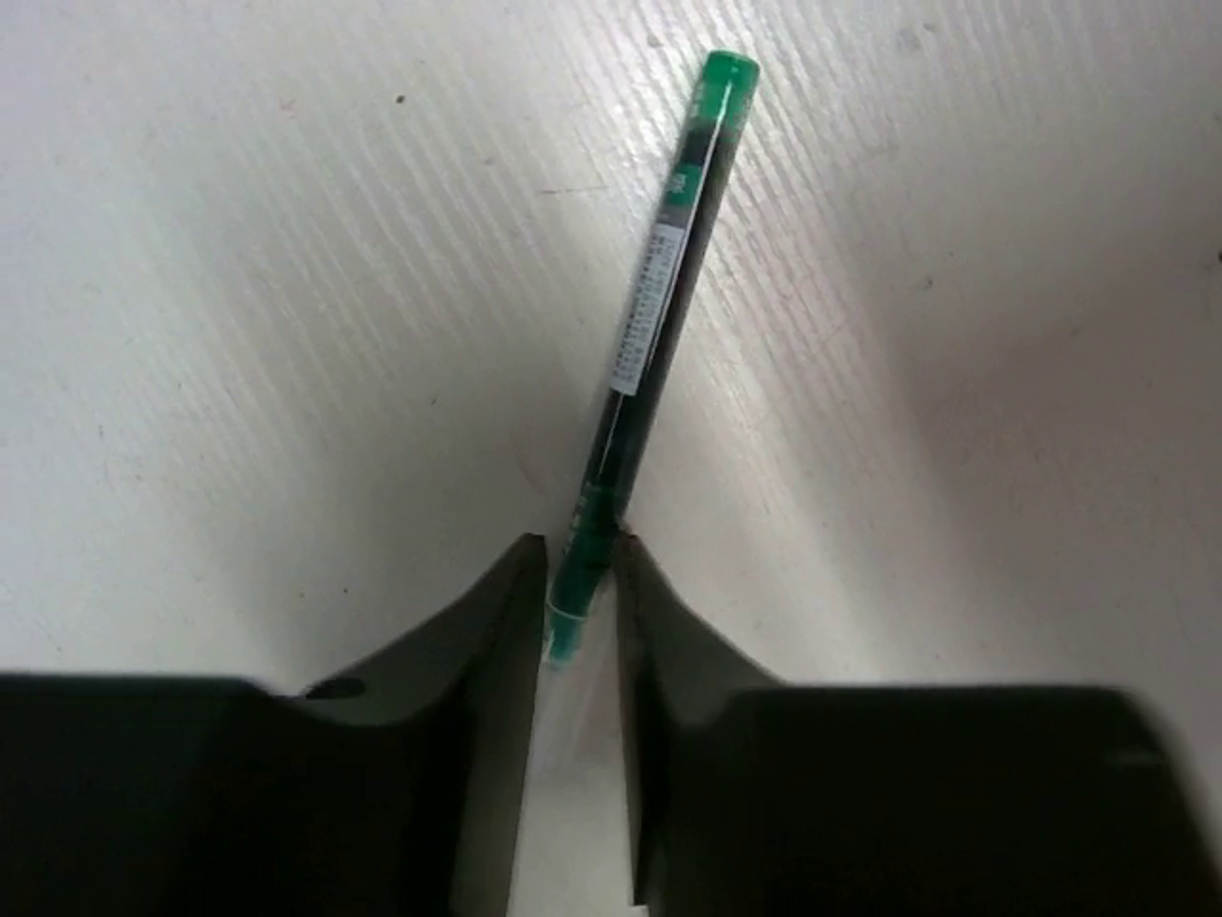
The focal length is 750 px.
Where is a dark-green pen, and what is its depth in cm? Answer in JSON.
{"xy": [722, 94], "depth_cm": 12.6}
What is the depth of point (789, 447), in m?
0.145
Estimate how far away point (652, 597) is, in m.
0.108
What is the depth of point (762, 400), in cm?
14.2
